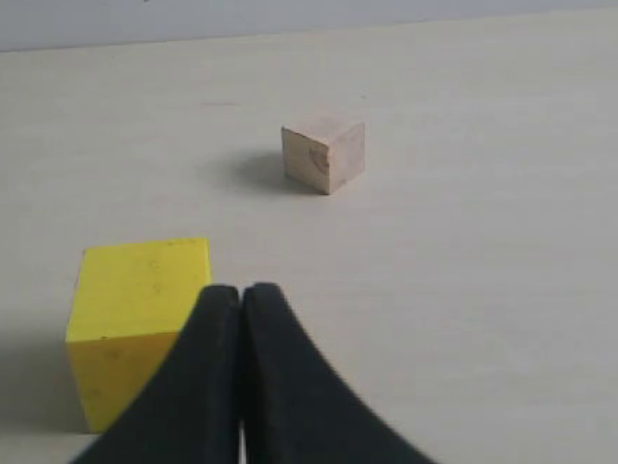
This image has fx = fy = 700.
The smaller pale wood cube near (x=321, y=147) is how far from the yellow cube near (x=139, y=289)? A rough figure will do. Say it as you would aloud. seventeen centimetres
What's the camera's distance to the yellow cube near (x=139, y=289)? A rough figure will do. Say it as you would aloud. thirty-one centimetres
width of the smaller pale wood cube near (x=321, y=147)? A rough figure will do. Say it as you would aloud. five centimetres
